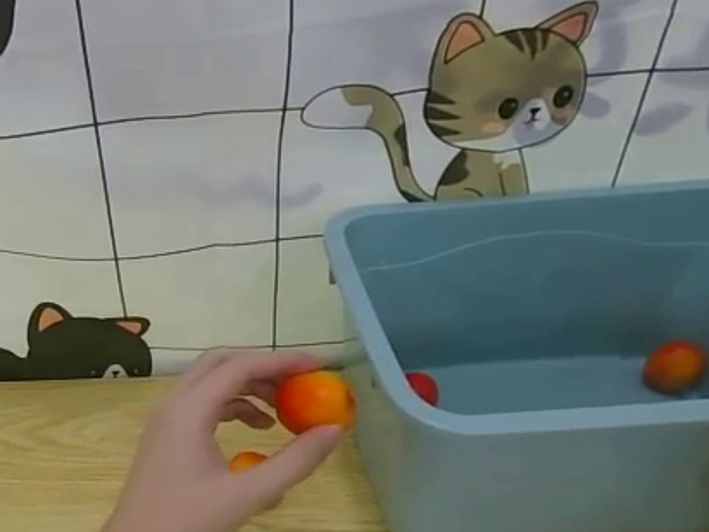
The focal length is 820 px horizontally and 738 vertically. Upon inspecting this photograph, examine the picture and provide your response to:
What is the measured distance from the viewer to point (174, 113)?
50.2 cm

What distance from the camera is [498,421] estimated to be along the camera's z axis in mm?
454

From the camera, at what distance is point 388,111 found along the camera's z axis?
1.840 feet

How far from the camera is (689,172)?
64.8 centimetres

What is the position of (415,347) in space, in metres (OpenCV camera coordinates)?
(0.047, 0.072, 0.672)

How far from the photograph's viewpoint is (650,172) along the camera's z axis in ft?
2.118

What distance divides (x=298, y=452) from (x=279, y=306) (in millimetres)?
274

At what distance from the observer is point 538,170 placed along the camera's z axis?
0.627 m

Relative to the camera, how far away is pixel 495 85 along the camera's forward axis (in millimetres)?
570

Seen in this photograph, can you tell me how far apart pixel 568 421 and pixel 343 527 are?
0.625 feet

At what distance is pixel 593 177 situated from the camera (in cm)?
63.8

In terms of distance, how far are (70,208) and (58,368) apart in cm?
18.3

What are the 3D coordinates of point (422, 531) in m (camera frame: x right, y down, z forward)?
(0.043, 0.189, 0.538)

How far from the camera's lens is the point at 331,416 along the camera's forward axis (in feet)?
1.339

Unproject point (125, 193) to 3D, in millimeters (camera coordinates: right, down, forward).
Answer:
(-152, -55, 537)
